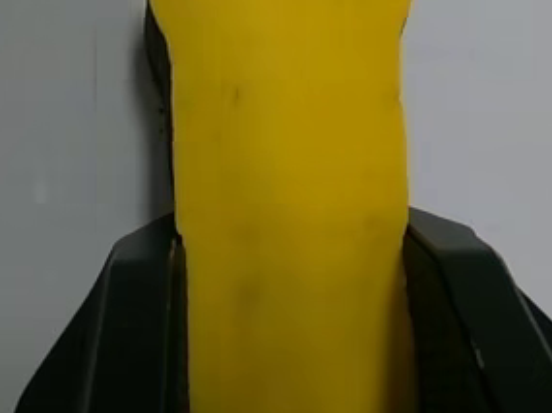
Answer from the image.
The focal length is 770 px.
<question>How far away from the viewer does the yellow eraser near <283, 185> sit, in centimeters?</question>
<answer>8.8 cm</answer>
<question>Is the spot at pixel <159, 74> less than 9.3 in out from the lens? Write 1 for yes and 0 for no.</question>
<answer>1</answer>
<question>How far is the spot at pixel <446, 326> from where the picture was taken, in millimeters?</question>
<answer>78 mm</answer>
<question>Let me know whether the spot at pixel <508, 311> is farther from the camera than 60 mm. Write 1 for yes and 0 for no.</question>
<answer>1</answer>
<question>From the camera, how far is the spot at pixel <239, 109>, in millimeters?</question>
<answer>90 mm</answer>
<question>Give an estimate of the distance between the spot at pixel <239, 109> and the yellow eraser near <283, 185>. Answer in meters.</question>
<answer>0.010 m</answer>
